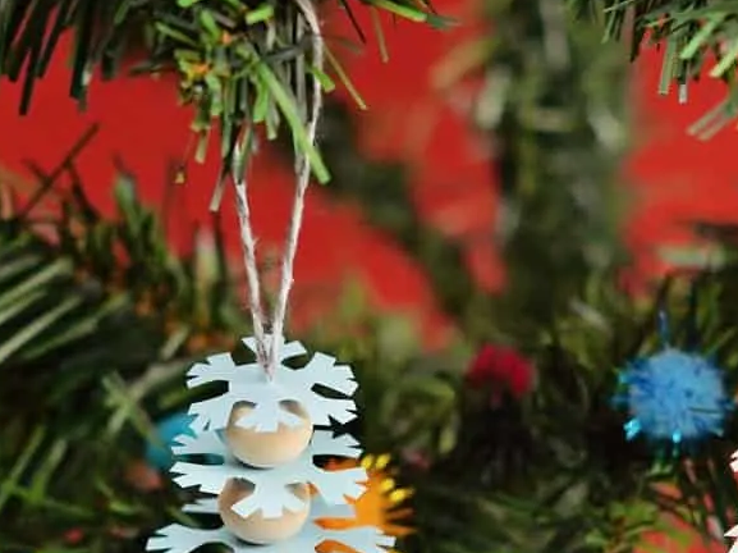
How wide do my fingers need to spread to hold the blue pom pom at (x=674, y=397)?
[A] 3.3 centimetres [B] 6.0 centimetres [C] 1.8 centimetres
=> C
